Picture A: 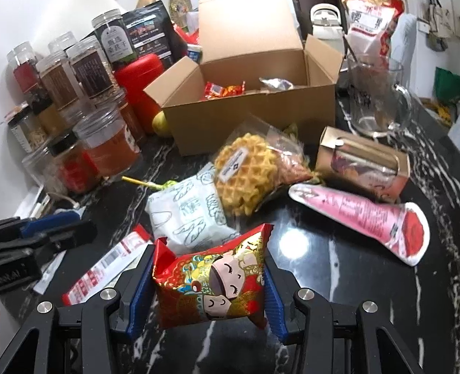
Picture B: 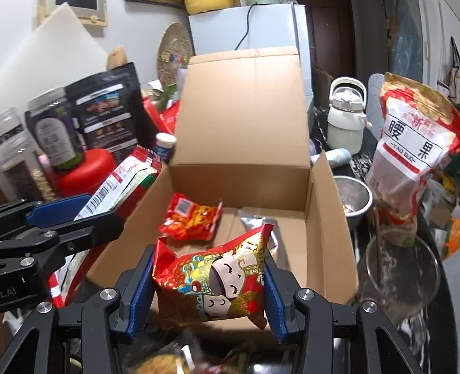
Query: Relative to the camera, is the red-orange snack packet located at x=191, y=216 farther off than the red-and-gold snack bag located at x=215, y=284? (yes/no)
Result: yes
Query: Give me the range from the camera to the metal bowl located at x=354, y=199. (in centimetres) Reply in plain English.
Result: It's roughly 34.7 centimeters from the lens.
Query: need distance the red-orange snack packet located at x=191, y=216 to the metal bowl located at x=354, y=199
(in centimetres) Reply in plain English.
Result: My estimate is 27.7 centimeters.
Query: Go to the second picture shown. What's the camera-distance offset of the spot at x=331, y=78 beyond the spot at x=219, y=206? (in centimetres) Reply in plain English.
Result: I'd say 48.9 centimeters.
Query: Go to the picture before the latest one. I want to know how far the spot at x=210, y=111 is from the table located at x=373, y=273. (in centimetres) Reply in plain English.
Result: 25.8 centimeters or so.
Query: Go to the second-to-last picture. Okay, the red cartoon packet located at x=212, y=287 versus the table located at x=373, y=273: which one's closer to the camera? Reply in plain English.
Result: I'd say the red cartoon packet.
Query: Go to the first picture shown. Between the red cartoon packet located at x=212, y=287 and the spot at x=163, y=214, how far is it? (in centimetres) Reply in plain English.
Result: Best guess: 13.3 centimeters.
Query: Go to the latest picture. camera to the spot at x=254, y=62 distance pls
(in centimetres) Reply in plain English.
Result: 38.6 centimeters, roughly.
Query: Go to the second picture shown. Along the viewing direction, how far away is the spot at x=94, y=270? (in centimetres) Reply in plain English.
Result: That's 20.0 centimeters.
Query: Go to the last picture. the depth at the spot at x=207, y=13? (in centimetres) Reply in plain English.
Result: 76.5 centimeters or so.
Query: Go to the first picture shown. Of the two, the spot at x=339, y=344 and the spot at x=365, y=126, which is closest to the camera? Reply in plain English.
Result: Closer: the spot at x=339, y=344
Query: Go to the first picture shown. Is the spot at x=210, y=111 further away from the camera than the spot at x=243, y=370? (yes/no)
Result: yes
